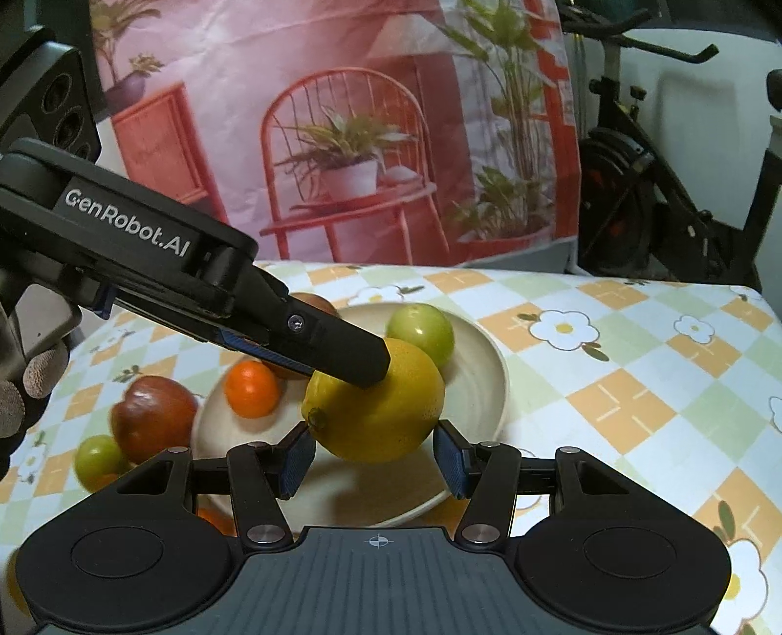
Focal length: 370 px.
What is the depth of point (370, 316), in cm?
28.6
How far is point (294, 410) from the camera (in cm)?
24.1
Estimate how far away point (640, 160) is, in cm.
73.3
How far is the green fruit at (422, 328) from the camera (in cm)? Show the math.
True size ≈ 4.4 cm
Opposite edges: (395, 311), (453, 348)
Apparent size = √((453 - 395)² + (348 - 311)²) = 69 px
Distance from the camera = focal length · true size / apparent size = 370 · 4.4 / 69 = 23.6 cm
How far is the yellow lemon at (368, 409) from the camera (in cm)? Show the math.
True size ≈ 5.5 cm
Opposite edges: (313, 436), (440, 375)
Apparent size = √((440 - 313)² + (436 - 375)²) = 141 px
Distance from the camera = focal length · true size / apparent size = 370 · 5.5 / 141 = 14.4 cm
